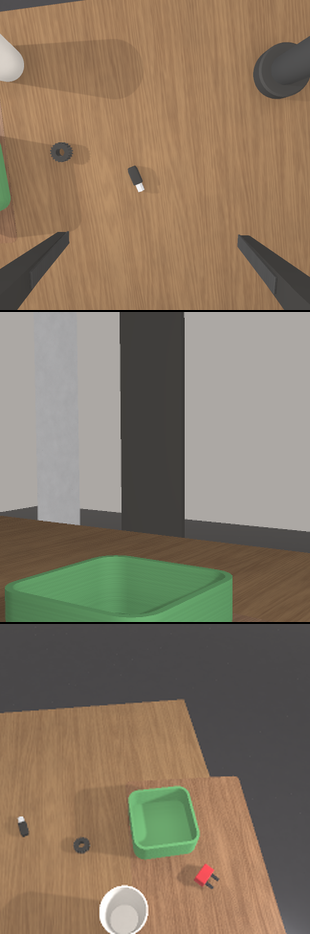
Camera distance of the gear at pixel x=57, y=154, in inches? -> 13.1 in
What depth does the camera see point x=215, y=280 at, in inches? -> 14.5 in
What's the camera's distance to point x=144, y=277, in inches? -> 14.4 in
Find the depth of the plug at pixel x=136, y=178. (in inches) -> 13.2 in
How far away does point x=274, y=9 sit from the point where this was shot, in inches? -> 12.9 in
